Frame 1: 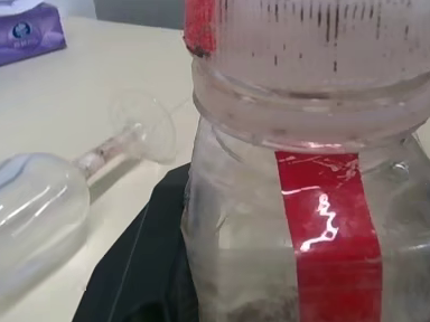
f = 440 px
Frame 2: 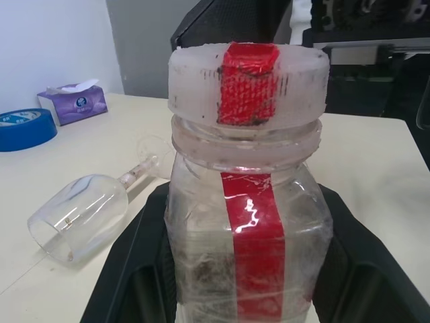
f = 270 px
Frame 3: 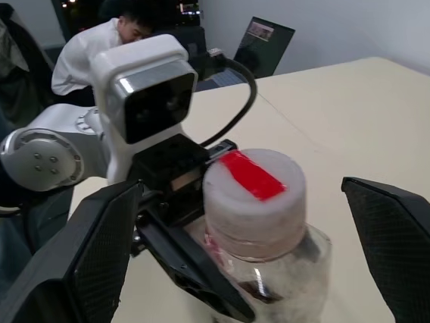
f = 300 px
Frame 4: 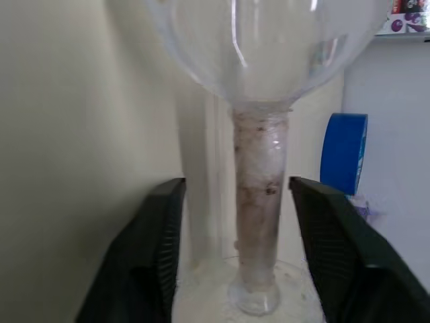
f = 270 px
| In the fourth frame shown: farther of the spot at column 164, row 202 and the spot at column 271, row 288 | The spot at column 271, row 288 |
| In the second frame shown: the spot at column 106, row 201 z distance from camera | 26.8cm |
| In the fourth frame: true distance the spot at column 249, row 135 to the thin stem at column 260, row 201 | 2.3cm |
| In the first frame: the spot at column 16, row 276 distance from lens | 27.1cm |
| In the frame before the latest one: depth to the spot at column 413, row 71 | 67.5cm |
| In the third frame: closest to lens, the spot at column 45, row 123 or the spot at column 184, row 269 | The spot at column 184, row 269 |
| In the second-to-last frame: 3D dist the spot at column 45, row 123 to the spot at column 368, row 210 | 24.3cm |
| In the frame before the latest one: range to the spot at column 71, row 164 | 24.4cm |
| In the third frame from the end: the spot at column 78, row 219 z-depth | 24.4cm |
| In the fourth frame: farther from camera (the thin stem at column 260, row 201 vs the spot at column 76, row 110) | The thin stem at column 260, row 201 |
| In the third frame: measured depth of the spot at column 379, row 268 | 8.3cm |
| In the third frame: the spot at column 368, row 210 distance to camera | 8.8cm |
